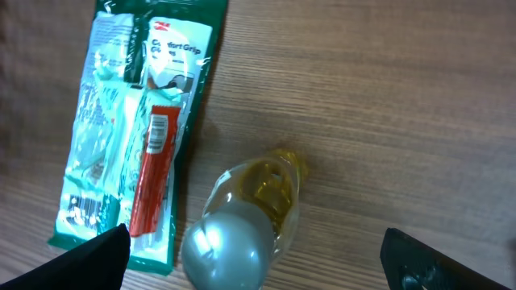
Query: how far sideways is the barcode at (x=158, y=128) from the tool tip
1. left: 8.0 cm 2. right: 8.0 cm
Result: 1
Query: how far sideways is the package at (x=155, y=35) from the tool tip
1. left: 9.7 cm 2. right: 9.7 cm
Result: 1
Query: How far is the barcode at (x=158, y=128) beyond where the jaws currently end, along the gripper axis?
1. 2.7 cm 2. 5.8 cm 3. 12.7 cm 4. 1.2 cm
Result: 3
